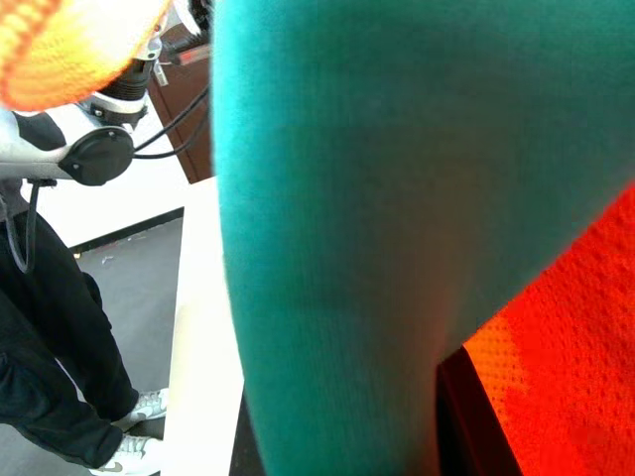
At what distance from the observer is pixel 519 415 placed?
0.123m

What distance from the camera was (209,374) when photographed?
0.392m

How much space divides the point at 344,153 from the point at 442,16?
0.92 inches

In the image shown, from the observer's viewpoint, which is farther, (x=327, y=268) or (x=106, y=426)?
(x=106, y=426)

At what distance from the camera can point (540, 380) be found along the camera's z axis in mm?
120

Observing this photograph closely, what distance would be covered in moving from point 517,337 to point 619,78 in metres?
0.081

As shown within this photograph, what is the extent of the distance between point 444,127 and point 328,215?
0.82 inches

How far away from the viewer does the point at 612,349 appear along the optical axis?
0.102 metres

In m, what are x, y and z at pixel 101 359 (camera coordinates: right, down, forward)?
(-0.505, 0.293, 0.931)

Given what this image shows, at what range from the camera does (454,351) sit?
2.72 inches

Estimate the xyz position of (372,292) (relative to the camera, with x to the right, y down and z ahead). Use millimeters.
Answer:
(9, 8, 55)

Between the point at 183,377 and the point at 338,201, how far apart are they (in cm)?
39.7

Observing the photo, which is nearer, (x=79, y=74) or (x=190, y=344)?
(x=79, y=74)

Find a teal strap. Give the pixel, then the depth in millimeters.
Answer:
(337, 247), 54 millimeters

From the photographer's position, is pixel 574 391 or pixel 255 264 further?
pixel 574 391

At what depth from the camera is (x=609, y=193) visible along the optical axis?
65 millimetres

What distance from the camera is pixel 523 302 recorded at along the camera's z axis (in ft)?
0.360

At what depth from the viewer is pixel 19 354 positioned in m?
0.770
